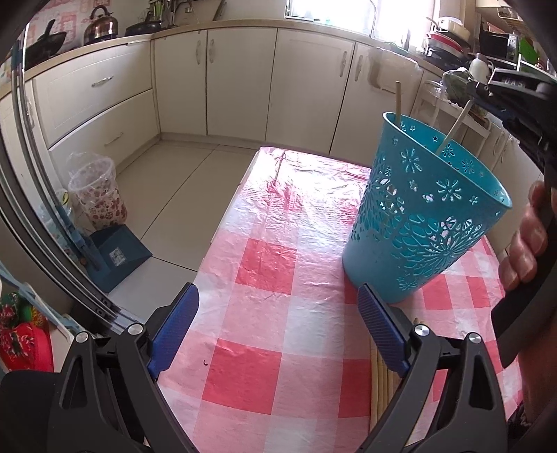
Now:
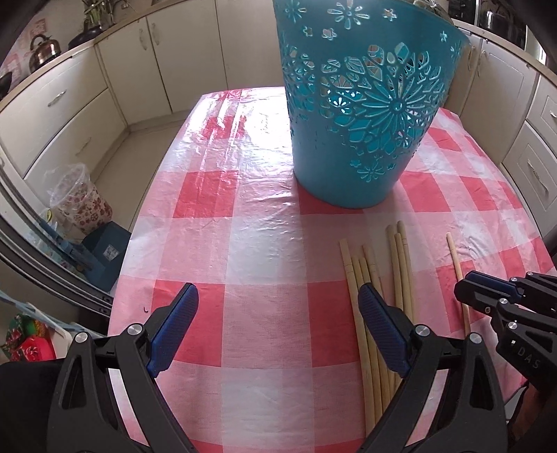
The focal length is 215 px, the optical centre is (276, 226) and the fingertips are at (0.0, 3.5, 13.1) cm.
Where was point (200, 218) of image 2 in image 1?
[262, 290]
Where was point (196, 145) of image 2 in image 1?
[257, 209]
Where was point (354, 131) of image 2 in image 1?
[410, 261]
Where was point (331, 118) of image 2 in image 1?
[398, 249]
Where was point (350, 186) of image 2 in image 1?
[386, 289]
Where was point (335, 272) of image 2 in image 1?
[363, 353]
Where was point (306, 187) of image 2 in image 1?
[350, 279]
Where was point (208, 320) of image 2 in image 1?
[265, 379]
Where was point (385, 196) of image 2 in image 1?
[407, 296]
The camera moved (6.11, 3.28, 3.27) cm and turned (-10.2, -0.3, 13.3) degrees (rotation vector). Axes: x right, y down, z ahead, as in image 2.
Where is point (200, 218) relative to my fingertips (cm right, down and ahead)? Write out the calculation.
Match in image 1: (262, 290)
Lens distortion: small
With the camera's turn undone = (262, 290) rotated by (10.2, 0.3, -13.3) degrees = (274, 252)
Disparity in x = 274 − 200 = 74 px
Pixels from centre = 274 − 276 = -2 px
Depth = (focal length × move right − pixels from centre × move ahead) ÷ disparity = (215 × 6.11 − (-2) × 3.27) ÷ 74 = (1313.65 − (-6.54)) ÷ 74 = 1320.19 ÷ 74 = 17.8 cm
Right of the camera ≈ -6.6 cm
Down from the camera ≈ -0.7 cm
Offset = (right, down, depth) − fingertips = (-6.6, -0.7, 17.8) − (0.0, 3.5, 13.1) = (-6.6, -4.2, 4.7) cm
Is that point where the fingertips would close? no
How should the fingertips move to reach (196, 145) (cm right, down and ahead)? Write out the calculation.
Match in image 1: (257, 209)
Lens distortion: too large to triangulate
Estimated depth ≈ 22.6 cm
Right of the camera ≈ -9.3 cm
Down from the camera ≈ -9.5 cm
Offset = (right, down, depth) − fingertips = (-9.3, -9.5, 22.6) − (0.0, 3.5, 13.1) = (-9.3, -13.0, 9.5) cm
Is that point where the fingertips would close? no
